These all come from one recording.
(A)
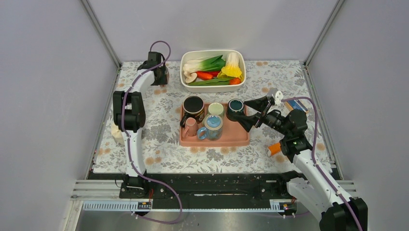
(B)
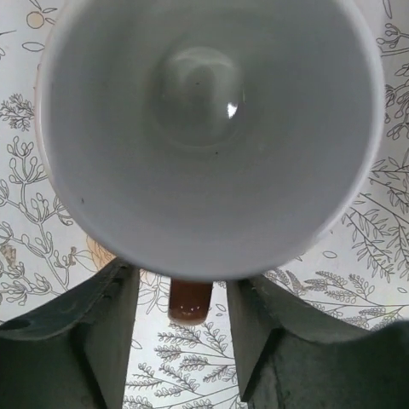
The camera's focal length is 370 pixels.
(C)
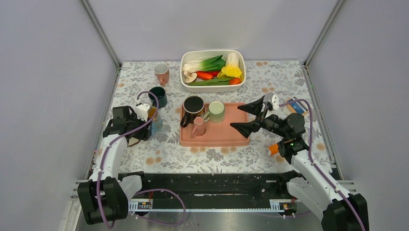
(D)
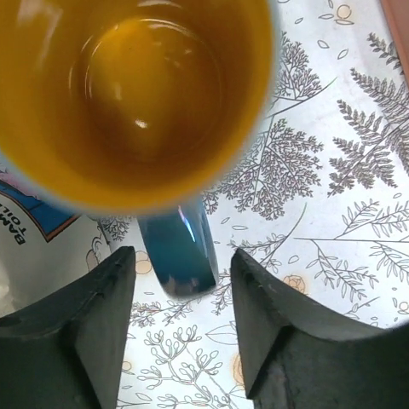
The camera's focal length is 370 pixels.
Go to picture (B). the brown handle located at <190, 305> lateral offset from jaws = right: 0.004 meters
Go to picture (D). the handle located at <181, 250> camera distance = 0.117 meters
